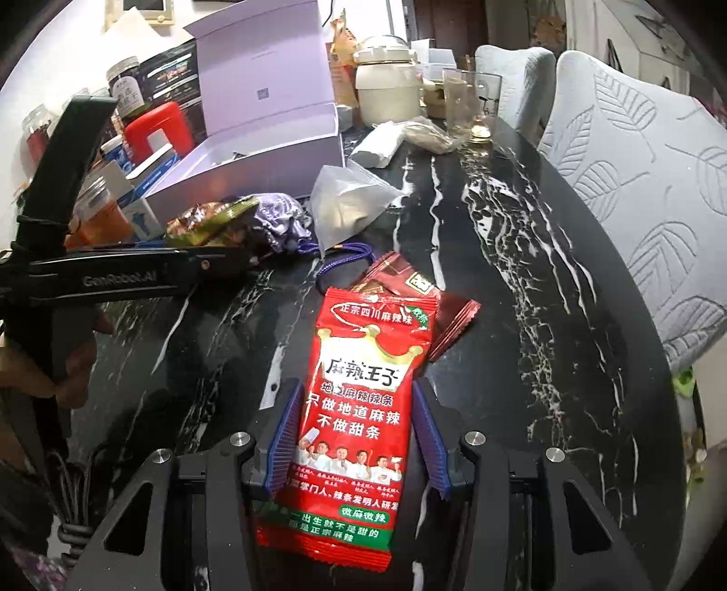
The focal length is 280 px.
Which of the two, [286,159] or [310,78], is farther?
[310,78]

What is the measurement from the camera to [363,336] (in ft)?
0.431

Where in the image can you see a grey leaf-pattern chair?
[636, 182]

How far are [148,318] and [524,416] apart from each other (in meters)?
0.271

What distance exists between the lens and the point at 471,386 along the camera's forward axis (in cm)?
12.6

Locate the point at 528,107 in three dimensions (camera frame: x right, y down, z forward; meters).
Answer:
(0.344, -0.408, 0.371)

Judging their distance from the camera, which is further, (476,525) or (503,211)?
(503,211)

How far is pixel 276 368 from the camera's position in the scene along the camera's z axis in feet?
0.480

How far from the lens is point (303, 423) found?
0.106 m

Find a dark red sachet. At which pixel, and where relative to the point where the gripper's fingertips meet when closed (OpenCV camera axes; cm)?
(450, 313), offset (4.8, -3.5, 1.3)

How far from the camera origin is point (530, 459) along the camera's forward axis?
0.066m

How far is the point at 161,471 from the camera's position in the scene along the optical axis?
0.181ft

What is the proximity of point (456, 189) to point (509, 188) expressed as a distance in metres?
0.061

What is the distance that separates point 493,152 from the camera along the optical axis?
0.985 ft

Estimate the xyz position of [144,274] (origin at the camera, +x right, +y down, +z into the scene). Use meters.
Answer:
(-0.092, -0.015, 0.094)

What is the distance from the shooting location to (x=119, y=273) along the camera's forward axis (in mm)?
85

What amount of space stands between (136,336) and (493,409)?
0.838ft

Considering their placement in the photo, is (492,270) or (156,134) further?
(156,134)

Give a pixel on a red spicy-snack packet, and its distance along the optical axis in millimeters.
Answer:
[359,409], 109 millimeters

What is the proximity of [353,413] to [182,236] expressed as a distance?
153 mm
